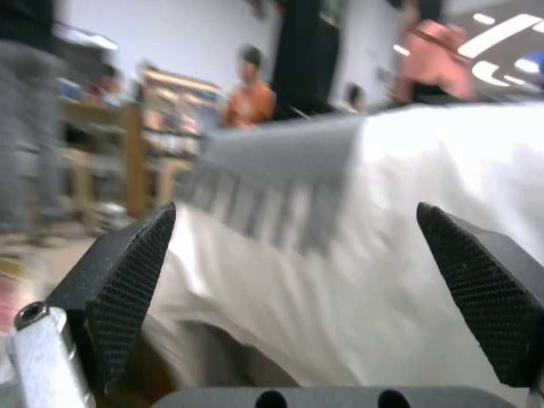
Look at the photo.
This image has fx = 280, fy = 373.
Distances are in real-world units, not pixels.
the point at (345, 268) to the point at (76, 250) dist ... 1741mm
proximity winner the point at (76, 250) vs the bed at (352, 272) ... the bed at (352, 272)
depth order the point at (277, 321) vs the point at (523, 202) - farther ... the point at (277, 321)
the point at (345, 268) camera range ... 353mm
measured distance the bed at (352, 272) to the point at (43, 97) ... 1764mm
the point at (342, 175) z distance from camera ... 371mm
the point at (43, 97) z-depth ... 1448mm
